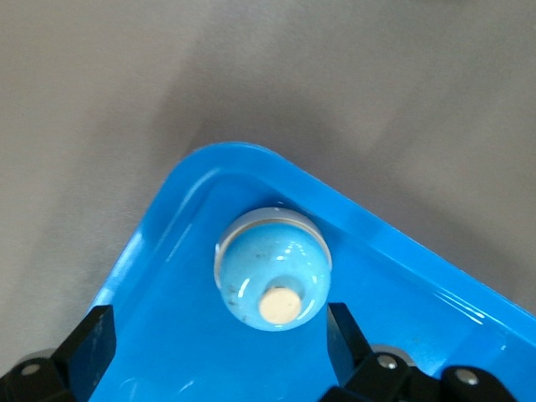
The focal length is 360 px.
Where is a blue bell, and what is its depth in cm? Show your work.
Position in the image: (275, 266)
Endpoints: (273, 208), (273, 331)
Size in the image = 331 − 208 = 123 px
True size ≈ 6.3 cm
Depth = focal length × true size / size in the image = 360 × 6.3 / 123 = 18.4 cm
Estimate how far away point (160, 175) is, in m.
0.196
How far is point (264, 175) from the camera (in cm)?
16.1
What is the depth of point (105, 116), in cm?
18.6
